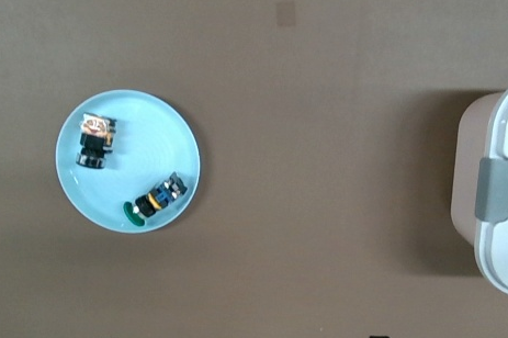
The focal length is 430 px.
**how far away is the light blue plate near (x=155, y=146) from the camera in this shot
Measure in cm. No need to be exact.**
Its depth is about 56 cm.

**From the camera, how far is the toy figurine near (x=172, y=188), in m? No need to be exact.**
Somewhere near 0.54 m.

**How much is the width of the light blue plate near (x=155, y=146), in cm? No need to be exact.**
I'd put it at 18 cm.

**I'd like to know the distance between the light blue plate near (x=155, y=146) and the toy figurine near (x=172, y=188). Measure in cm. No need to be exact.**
That's roughly 7 cm.

